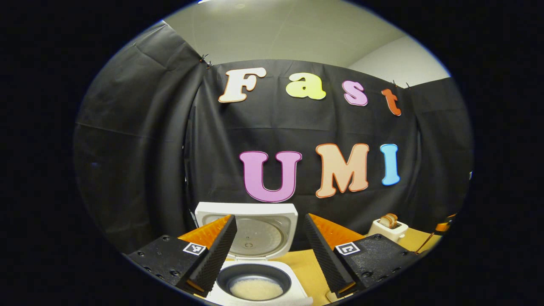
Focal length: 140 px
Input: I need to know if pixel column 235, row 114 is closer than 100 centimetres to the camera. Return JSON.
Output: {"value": true}
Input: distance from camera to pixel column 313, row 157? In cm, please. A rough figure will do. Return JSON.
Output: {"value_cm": 66}
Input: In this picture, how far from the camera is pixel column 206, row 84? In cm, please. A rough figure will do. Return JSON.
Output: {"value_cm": 74}
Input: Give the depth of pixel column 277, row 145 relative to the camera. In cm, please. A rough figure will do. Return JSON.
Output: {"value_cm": 68}
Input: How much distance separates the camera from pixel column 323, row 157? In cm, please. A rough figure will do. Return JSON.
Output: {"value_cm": 64}
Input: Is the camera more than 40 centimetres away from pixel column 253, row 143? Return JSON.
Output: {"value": true}
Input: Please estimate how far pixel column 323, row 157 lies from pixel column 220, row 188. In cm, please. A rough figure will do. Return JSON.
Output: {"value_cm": 56}
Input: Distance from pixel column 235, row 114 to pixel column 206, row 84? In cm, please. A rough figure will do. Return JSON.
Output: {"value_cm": 38}
